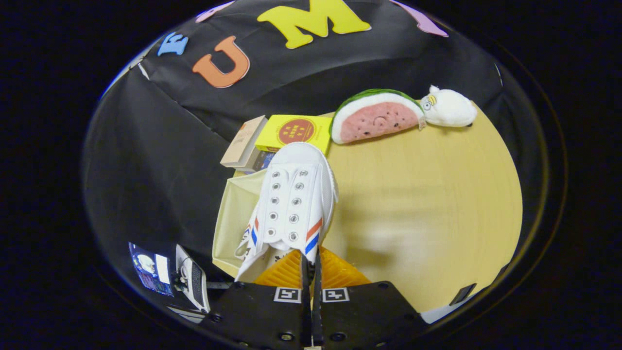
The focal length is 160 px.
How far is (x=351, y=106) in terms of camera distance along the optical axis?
1.215 ft

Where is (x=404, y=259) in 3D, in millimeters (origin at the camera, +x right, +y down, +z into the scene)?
(184, 194, 245)

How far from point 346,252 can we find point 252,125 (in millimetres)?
652

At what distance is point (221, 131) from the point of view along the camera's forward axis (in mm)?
835

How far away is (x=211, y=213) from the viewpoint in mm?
845

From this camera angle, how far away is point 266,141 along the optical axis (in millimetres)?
513

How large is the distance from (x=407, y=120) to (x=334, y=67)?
0.372m

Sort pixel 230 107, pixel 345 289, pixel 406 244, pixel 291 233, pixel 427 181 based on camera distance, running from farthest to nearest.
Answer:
pixel 230 107 > pixel 427 181 > pixel 406 244 > pixel 291 233 > pixel 345 289

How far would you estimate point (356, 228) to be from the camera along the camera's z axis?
344mm

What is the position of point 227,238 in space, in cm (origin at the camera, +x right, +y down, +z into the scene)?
(-23.6, 18.5, 34.0)

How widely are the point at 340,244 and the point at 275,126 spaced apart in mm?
491

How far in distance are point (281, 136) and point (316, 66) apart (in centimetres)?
36.2

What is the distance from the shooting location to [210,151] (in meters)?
0.837

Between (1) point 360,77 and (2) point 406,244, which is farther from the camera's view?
(1) point 360,77

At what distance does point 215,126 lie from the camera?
0.797m

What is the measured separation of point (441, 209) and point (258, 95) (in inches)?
33.27

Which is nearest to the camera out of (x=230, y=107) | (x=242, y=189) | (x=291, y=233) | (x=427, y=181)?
(x=291, y=233)

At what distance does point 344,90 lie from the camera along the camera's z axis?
1.792ft

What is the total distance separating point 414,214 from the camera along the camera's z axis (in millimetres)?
290

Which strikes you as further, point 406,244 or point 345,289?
point 406,244

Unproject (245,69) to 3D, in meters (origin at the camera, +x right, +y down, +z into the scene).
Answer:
(-0.313, -0.558, 0.468)

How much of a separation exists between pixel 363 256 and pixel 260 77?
821mm

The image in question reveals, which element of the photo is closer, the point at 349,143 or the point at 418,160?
the point at 418,160
